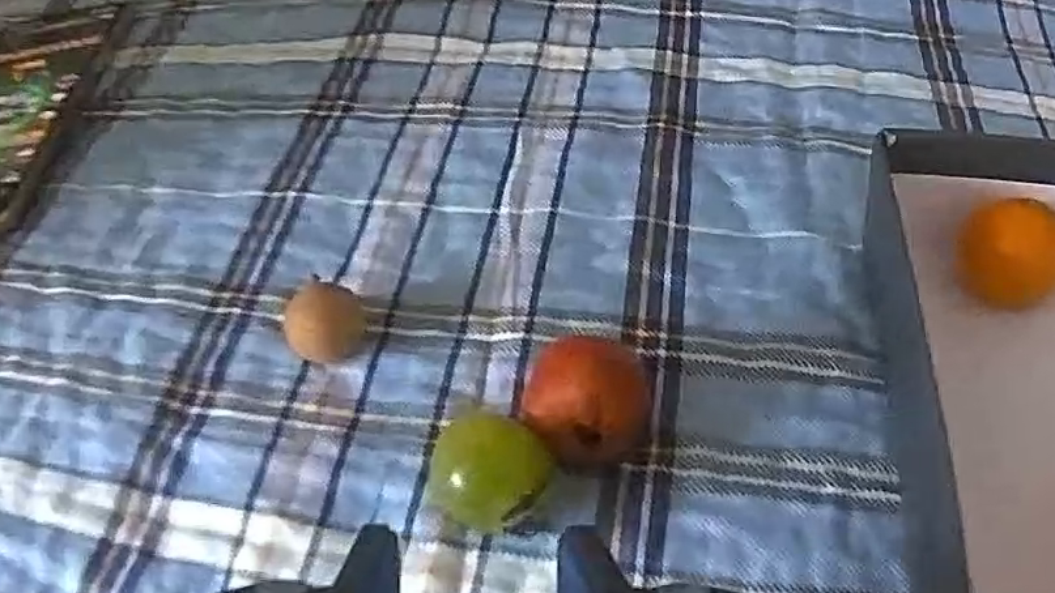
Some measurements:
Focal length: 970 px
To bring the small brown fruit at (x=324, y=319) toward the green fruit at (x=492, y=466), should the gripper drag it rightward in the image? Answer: Yes.
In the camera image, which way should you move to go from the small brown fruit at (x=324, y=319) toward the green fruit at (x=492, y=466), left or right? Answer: Right.
